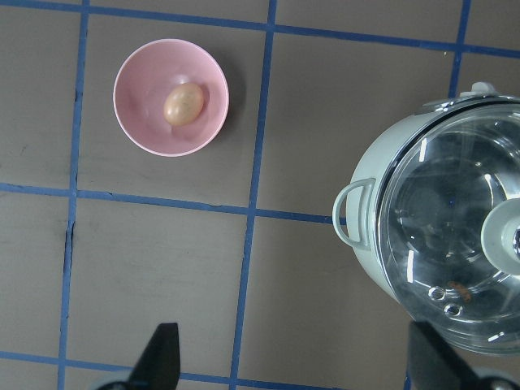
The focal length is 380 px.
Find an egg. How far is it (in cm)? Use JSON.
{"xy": [183, 104], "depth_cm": 45.8}
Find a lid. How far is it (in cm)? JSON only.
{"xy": [455, 227], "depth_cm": 44.5}
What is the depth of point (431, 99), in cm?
48.3
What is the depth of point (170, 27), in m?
0.481
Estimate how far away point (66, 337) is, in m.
0.515
